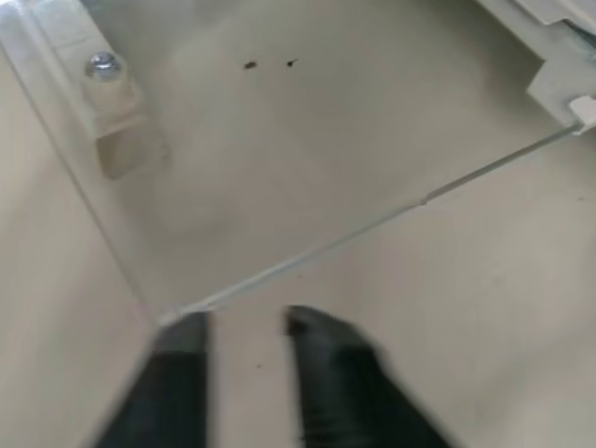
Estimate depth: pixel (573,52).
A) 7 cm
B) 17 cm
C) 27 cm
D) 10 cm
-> B
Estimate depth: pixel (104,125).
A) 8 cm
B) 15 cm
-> B
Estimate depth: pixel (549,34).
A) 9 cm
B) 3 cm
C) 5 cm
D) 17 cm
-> D
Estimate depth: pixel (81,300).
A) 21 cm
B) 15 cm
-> B
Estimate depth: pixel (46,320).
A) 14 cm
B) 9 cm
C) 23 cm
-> A
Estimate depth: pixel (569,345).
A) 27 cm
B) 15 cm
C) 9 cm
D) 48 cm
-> B
